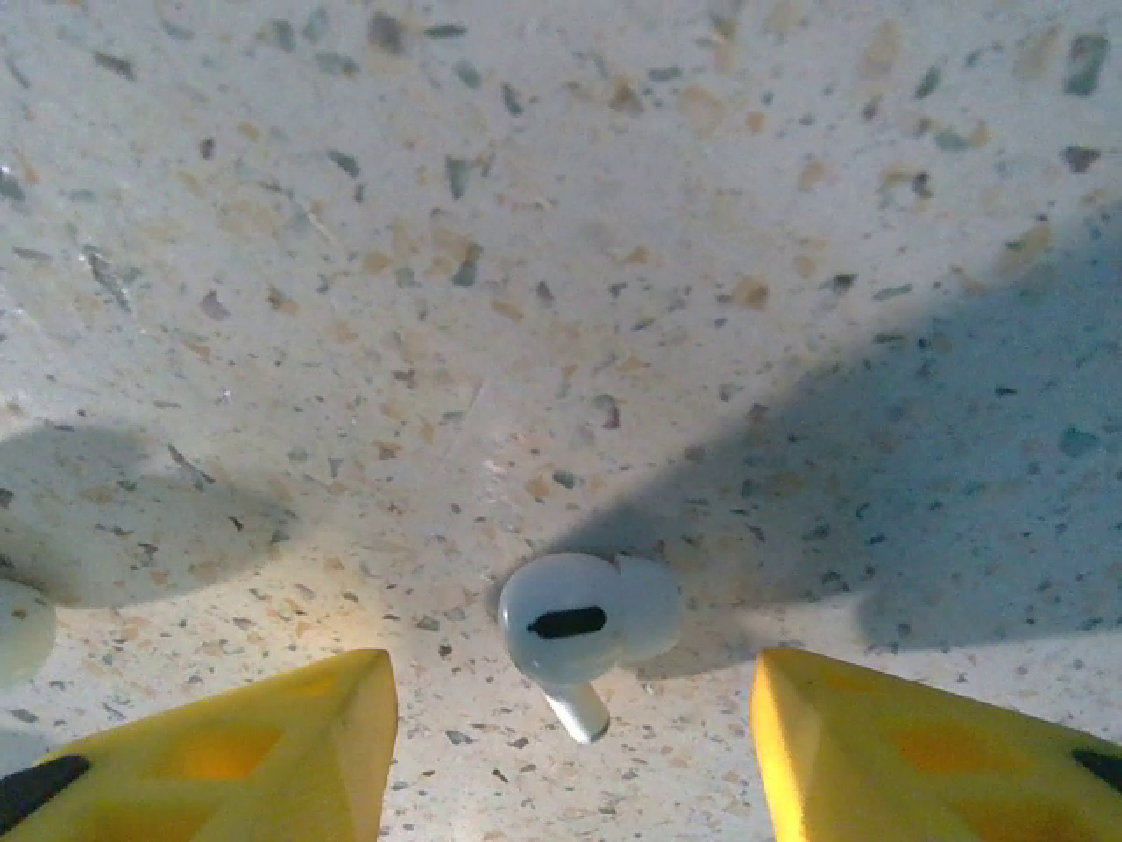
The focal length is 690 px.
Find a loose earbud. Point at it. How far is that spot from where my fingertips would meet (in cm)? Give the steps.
Where the fingertips would meet: at (573, 683), depth: about 9.3 cm
Loose earbud: at (588, 618), depth: about 8.1 cm
Ahead = object depth - fingertip depth = 8.1 - 9.3 = -1.2 cm
Right of the fingertips: about 0.2 cm
Down from the fingertips: about -1.2 cm
Straight-line distance = sqrt(ahead^2 + right^2 + down^2) = sqrt((-1.2)^2 + 0.2^2 + (-1.2)^2) = 1.7 cm
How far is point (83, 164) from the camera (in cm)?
6.4
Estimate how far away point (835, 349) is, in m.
0.072
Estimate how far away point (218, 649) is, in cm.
10.0
